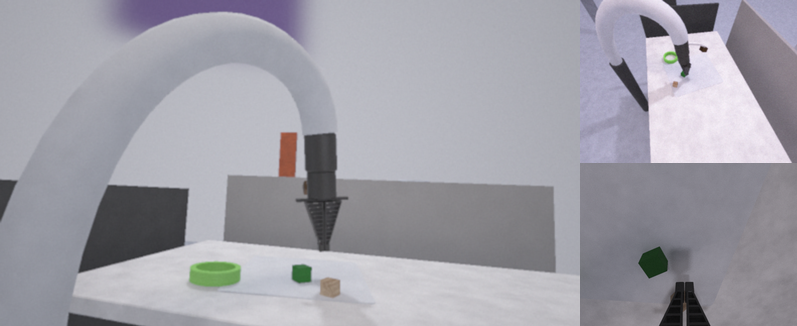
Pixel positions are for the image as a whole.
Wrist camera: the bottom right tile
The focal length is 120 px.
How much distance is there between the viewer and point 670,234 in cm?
18.2

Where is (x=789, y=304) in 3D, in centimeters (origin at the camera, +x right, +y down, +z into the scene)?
(24.1, 14.4, 29.0)

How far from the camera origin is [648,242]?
18.2cm

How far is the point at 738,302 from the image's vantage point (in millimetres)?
264

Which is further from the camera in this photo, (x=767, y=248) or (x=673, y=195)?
(x=767, y=248)

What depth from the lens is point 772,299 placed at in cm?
27.5

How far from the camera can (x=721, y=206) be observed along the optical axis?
6.87 inches

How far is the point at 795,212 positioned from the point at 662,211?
212 mm

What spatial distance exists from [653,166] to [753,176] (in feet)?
0.433

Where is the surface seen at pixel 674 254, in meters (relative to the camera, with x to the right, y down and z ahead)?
(-0.023, 0.016, 0.196)

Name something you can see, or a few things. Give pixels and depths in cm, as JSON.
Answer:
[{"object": "block", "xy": [653, 262], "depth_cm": 16.4}]

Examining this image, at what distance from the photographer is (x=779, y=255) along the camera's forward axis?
0.227 meters

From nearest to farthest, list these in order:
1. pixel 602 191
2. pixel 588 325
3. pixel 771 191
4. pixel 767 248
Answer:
pixel 602 191 < pixel 771 191 < pixel 767 248 < pixel 588 325

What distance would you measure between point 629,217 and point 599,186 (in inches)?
1.83

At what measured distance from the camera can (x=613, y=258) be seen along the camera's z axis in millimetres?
186

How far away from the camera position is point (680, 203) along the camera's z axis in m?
0.166

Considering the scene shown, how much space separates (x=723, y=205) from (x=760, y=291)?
0.679ft
